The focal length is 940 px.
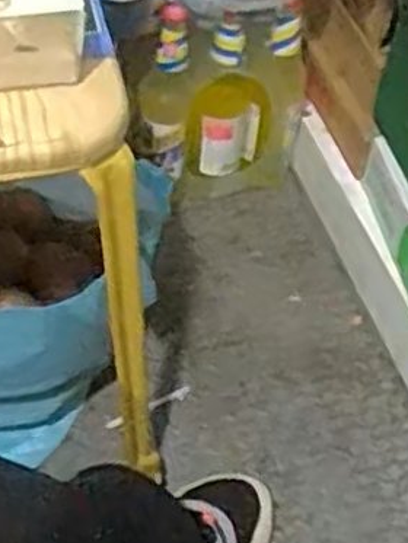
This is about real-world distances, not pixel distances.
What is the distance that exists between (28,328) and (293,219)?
1.582 ft

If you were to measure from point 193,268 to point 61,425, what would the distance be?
25.8 cm

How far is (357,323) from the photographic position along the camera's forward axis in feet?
3.660

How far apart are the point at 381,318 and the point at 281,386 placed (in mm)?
133

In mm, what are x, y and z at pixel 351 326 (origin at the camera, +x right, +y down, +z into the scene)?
(170, 63, 1113)

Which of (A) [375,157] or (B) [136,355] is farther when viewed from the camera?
(A) [375,157]

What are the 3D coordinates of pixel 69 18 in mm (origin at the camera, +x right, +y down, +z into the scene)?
(-87, -164, 595)

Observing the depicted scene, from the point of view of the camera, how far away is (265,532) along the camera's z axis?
2.972 ft

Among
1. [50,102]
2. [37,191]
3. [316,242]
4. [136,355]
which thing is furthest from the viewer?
[316,242]

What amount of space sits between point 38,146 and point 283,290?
580mm

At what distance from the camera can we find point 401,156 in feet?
3.245

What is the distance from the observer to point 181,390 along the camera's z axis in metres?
1.032

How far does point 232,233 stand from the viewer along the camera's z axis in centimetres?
116.1

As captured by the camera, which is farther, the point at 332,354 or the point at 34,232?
the point at 332,354

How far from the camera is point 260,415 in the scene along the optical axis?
3.346 feet

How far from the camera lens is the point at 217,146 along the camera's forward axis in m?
1.154

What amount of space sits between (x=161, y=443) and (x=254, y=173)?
0.387 meters

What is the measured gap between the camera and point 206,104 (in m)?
1.094

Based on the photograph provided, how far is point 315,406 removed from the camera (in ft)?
3.396

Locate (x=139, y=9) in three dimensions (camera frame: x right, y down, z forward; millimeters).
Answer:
(-69, -282, 992)

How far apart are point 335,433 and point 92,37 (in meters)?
0.536

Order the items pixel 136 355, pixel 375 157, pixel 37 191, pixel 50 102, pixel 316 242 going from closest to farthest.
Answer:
pixel 50 102 → pixel 136 355 → pixel 37 191 → pixel 375 157 → pixel 316 242

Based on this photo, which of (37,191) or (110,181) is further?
(37,191)
